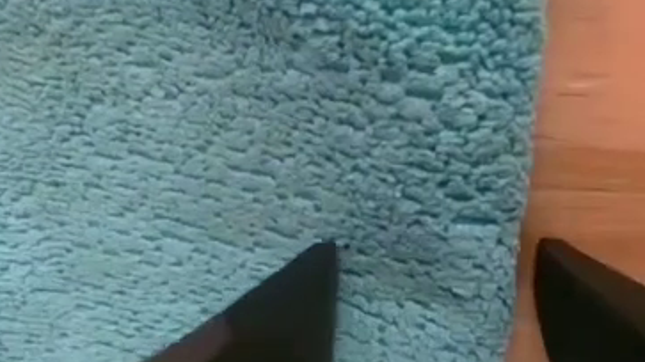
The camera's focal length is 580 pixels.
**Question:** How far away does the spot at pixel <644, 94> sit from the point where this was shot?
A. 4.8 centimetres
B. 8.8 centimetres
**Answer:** B

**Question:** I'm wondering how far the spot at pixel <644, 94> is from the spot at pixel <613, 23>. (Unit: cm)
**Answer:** 1.3 centimetres

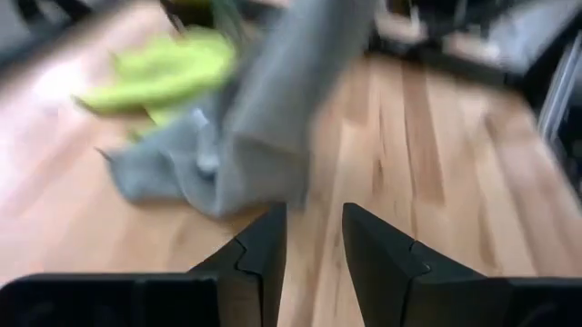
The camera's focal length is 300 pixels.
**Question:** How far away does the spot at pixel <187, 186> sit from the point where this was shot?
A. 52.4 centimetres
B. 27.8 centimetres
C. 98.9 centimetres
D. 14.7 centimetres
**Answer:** B

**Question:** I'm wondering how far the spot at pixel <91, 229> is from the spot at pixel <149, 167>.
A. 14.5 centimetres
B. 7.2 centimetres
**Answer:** B

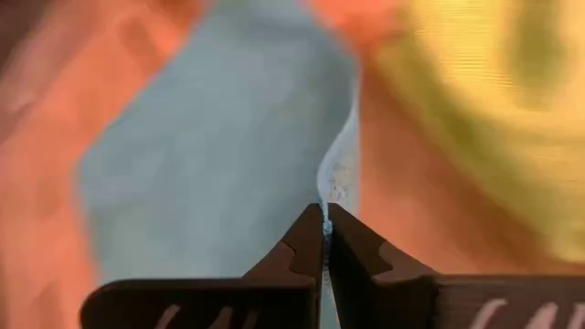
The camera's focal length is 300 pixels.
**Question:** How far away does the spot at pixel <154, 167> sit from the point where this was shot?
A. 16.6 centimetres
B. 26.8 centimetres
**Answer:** B

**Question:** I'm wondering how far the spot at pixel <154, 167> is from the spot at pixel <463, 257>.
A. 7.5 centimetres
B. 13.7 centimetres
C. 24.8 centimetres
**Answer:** C

